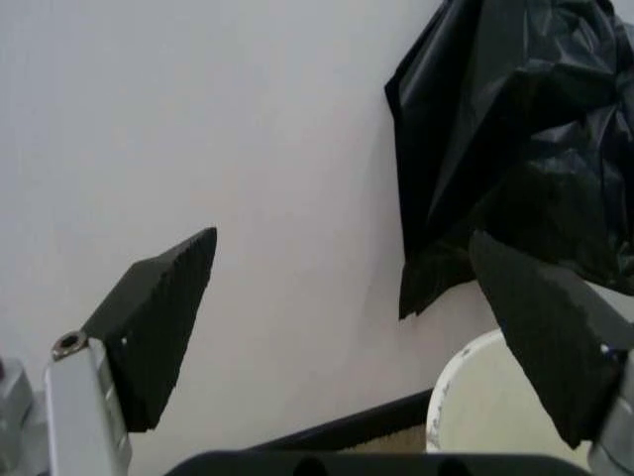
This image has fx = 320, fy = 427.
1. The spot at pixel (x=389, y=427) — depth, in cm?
Looks like 59.7 centimetres.
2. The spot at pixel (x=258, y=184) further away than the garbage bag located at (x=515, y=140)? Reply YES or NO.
YES
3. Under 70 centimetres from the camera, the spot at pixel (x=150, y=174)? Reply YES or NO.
YES
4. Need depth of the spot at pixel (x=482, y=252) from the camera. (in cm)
Roughly 11.1 centimetres from the viewpoint.
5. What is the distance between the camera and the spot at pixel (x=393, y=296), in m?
About 0.528 metres from the camera.
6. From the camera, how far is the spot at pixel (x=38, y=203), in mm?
The depth is 416 millimetres.
